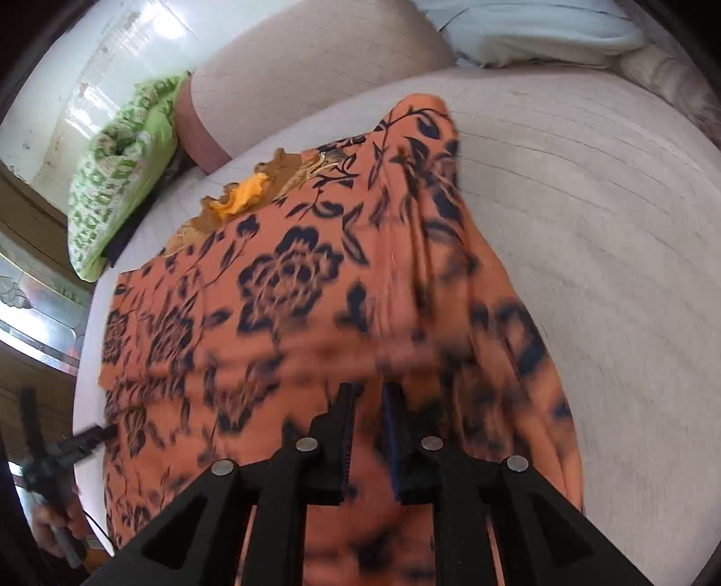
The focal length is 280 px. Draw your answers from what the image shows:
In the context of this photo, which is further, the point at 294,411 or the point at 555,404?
the point at 294,411

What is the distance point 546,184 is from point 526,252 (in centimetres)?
6.2

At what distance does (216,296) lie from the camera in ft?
0.656

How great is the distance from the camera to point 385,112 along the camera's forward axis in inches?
9.93

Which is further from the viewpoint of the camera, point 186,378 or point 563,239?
point 186,378

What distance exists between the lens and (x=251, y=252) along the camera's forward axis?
7.94 inches

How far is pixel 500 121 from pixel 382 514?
0.288m

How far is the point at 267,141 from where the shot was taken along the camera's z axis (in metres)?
0.360

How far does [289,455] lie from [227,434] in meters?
0.101

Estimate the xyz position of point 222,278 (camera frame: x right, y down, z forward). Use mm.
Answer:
(-116, -32, 207)

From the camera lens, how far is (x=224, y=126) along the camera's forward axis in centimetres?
35.2

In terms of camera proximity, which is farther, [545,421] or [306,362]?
[306,362]

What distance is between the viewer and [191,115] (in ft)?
1.081

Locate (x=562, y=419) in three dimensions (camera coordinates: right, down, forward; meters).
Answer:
(0.074, 0.038, 0.081)

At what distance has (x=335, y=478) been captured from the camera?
0.069m

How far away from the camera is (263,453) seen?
132mm

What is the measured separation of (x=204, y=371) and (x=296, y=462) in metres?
0.136
